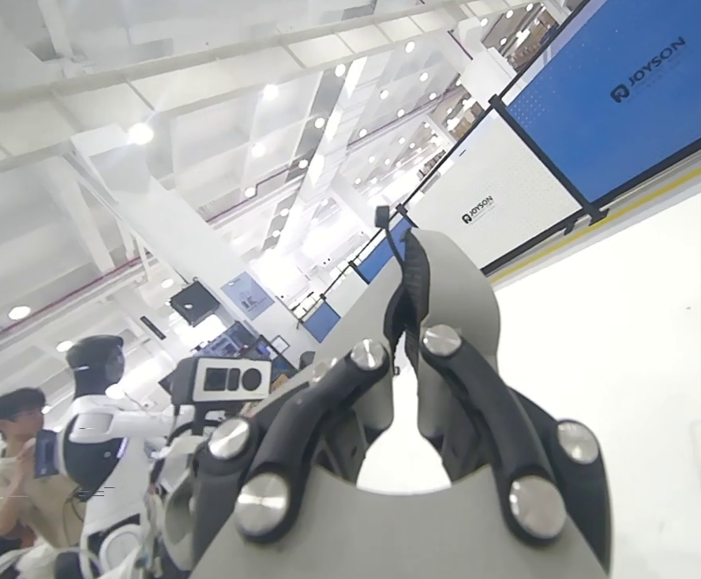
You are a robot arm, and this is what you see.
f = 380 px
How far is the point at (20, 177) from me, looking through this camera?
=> The point at (20, 177) sits about 238.4 in away.
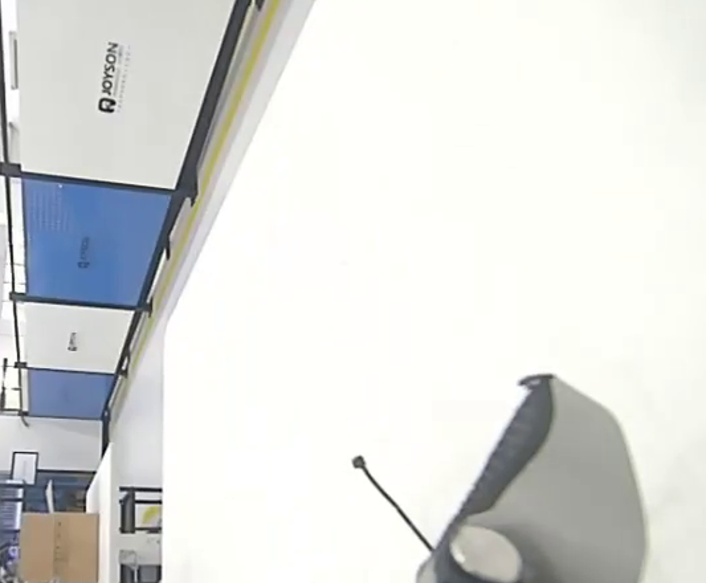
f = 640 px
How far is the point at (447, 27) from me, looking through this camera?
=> The point at (447, 27) sits about 13.3 in away.
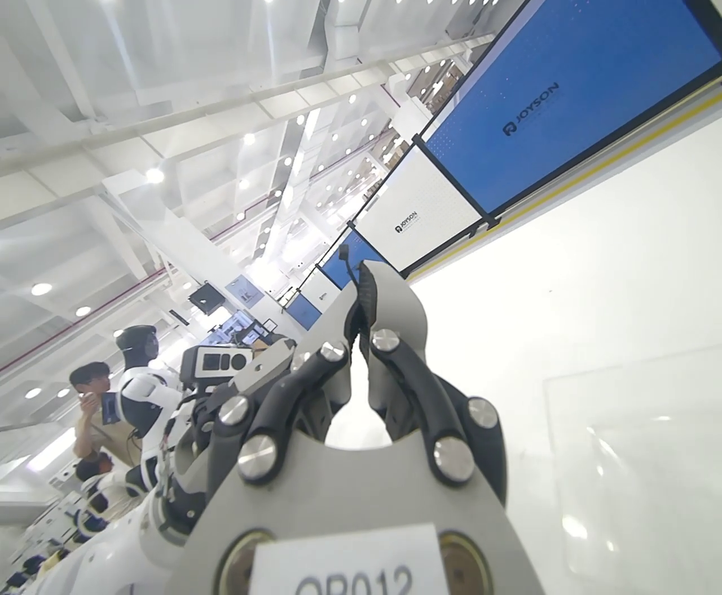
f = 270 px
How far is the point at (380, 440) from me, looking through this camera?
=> The point at (380, 440) sits about 12.8 in away.
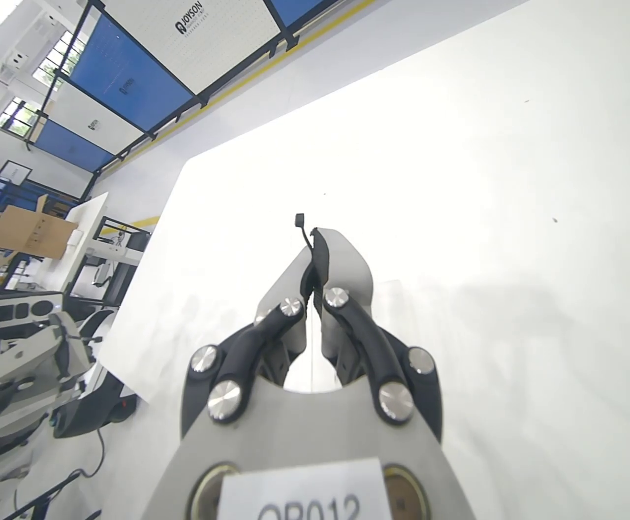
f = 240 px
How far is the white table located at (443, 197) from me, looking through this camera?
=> The white table located at (443, 197) sits about 9.6 in away.
